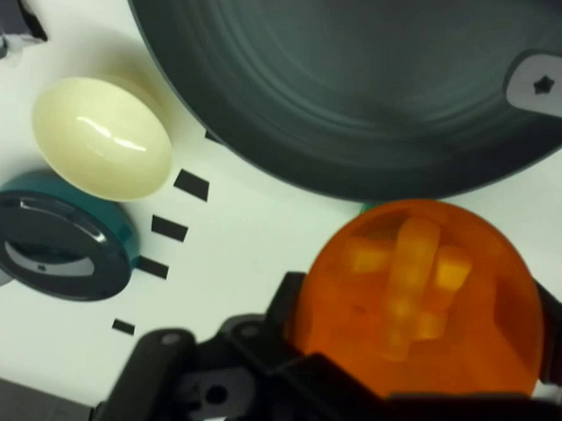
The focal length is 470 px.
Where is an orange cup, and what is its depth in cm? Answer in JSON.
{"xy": [466, 354], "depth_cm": 14.3}
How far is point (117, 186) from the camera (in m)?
0.31
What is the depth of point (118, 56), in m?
0.27
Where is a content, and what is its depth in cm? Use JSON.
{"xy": [412, 253], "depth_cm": 14.1}
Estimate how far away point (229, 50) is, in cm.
25.8
